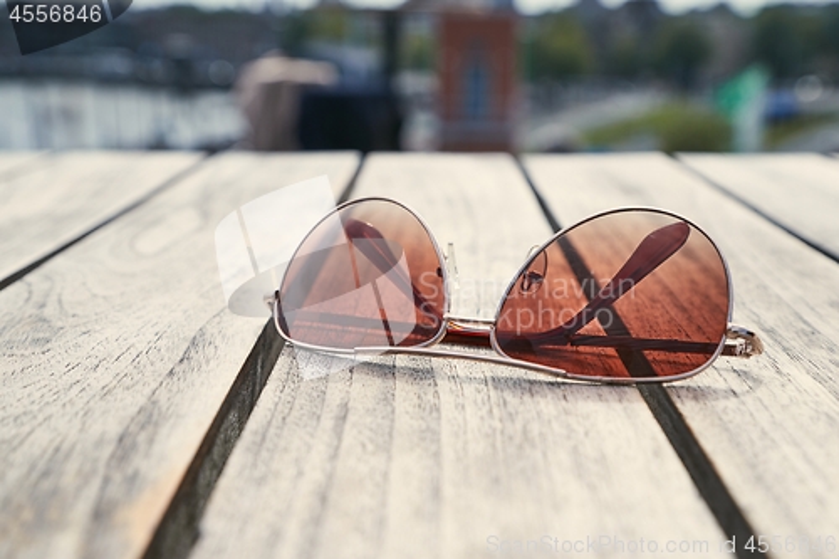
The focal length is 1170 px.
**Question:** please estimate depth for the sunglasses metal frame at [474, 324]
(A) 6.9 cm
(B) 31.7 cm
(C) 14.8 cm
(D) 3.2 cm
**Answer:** (B)

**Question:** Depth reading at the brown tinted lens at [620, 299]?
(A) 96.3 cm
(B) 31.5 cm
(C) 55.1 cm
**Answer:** (B)

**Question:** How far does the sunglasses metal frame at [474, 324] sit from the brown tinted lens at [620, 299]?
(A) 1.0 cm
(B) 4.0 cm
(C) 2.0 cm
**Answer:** (B)

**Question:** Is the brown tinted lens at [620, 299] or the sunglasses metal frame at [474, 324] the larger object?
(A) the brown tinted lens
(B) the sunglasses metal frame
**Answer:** (B)

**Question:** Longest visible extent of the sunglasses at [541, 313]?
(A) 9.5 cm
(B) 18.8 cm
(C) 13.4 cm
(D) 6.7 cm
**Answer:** (C)

